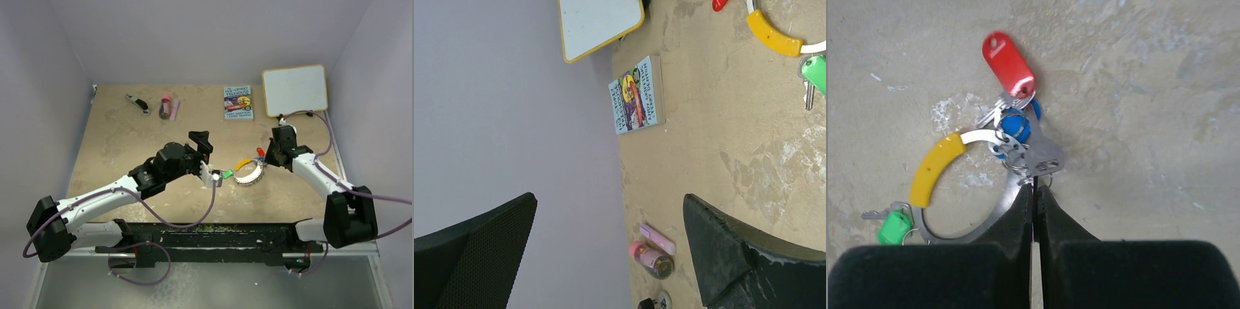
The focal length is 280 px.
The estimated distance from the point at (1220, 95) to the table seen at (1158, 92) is 38 millimetres.
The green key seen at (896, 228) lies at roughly 241 millimetres from the camera.
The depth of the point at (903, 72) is 207 millimetres.
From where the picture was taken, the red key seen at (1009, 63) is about 179 millimetres away.
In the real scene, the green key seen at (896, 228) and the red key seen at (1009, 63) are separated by 174 millimetres, point to point.
